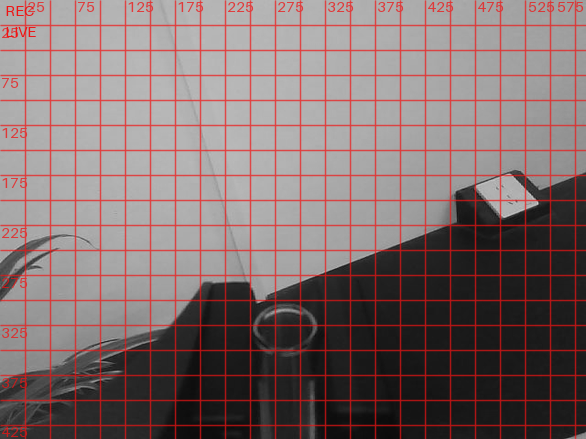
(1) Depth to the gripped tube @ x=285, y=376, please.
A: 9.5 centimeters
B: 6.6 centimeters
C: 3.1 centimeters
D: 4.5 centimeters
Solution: A: 9.5 centimeters
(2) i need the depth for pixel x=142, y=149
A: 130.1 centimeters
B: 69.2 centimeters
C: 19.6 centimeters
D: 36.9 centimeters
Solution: B: 69.2 centimeters
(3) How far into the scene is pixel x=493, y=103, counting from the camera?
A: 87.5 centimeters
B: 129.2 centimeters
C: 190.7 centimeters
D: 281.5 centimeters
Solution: A: 87.5 centimeters
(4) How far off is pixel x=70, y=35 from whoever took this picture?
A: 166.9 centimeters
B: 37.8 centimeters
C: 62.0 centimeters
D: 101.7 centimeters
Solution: C: 62.0 centimeters
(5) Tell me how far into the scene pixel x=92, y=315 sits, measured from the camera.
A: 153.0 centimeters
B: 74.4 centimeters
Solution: B: 74.4 centimeters
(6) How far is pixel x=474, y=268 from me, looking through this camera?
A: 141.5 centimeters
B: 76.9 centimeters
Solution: B: 76.9 centimeters
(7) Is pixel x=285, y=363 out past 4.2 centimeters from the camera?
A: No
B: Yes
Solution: B: Yes
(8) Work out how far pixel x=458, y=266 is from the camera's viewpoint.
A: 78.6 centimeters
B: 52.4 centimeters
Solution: A: 78.6 centimeters
